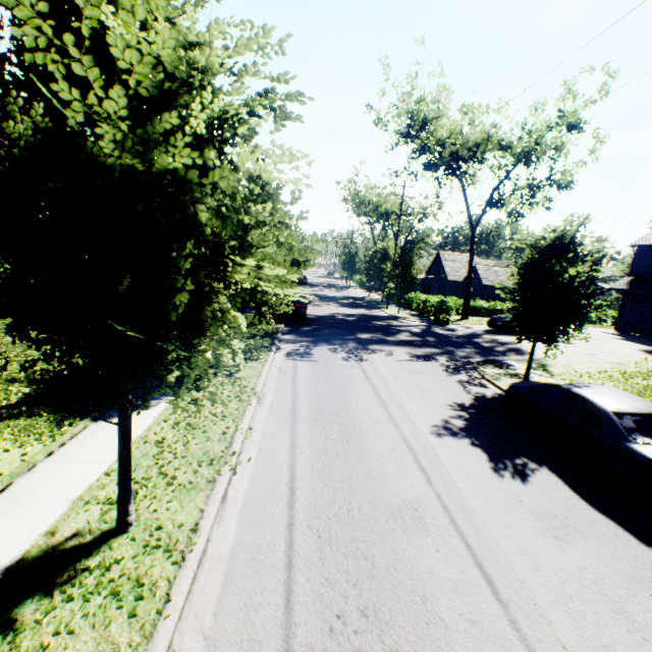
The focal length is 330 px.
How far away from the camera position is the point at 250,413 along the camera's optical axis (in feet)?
27.1

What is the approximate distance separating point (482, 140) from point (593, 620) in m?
30.4

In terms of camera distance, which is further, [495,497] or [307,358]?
[307,358]

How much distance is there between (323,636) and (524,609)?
2.58 metres

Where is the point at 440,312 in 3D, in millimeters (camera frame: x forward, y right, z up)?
(26922, 9465, 1136)

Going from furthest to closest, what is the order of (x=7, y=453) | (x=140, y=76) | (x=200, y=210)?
1. (x=7, y=453)
2. (x=200, y=210)
3. (x=140, y=76)

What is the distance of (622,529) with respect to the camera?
18.7 feet

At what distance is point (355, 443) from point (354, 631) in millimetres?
3948

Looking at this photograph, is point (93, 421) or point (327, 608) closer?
point (327, 608)

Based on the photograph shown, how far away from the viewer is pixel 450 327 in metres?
25.8

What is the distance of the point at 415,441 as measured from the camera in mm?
7902

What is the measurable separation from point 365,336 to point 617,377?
11.8m

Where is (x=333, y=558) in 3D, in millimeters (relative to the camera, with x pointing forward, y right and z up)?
(4543, 106, -3244)

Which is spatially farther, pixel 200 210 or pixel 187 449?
pixel 187 449

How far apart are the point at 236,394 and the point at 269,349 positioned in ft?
16.1

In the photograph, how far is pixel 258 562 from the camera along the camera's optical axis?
4.38 metres

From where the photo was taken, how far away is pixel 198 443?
21.9 feet

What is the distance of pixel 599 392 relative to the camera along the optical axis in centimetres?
780

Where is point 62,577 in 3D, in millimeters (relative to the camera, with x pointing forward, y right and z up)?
(3818, -3085, -2941)

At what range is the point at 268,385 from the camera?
10.5m

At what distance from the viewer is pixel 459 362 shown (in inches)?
616

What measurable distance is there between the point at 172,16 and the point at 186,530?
21.9ft

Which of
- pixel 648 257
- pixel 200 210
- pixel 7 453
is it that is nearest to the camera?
pixel 200 210
